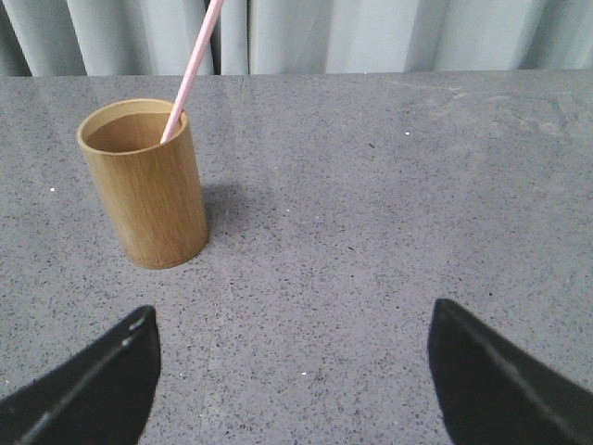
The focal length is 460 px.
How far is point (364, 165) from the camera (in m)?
0.526
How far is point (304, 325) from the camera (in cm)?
36.8
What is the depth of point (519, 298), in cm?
38.8
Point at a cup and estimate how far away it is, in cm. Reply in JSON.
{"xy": [146, 181], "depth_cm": 34.0}
